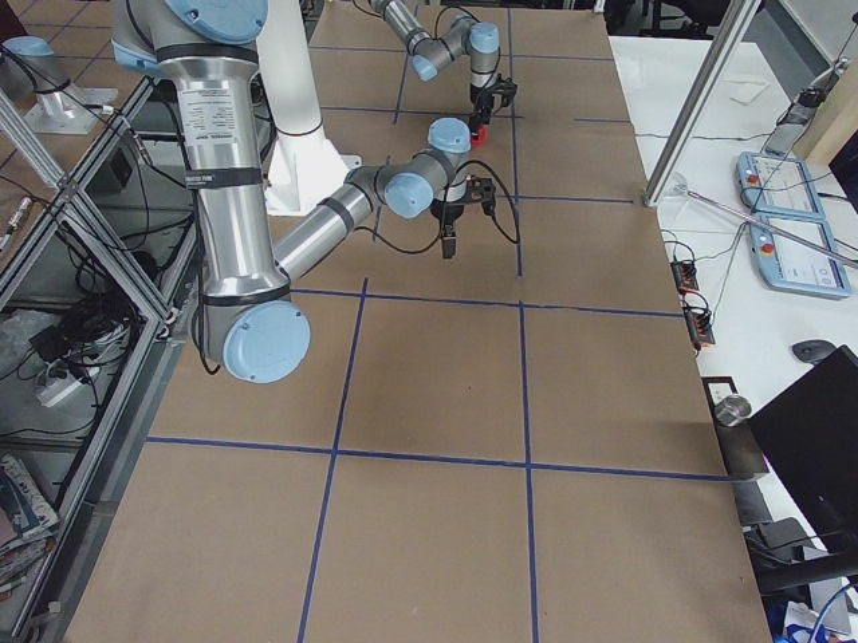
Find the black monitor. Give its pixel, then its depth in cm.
(806, 440), 86.1 cm
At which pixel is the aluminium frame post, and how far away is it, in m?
(738, 20), 1.017 m
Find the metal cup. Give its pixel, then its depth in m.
(729, 410), 1.085 m
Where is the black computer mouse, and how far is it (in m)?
(814, 351), 1.257 m
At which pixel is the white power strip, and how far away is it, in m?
(54, 393), 1.869 m
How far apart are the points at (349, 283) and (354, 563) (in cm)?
65.5
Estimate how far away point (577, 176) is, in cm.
151.7
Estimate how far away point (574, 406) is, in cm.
108.1
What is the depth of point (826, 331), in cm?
132.3
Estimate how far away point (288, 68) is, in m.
1.136
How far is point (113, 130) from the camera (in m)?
1.744
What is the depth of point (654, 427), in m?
1.055
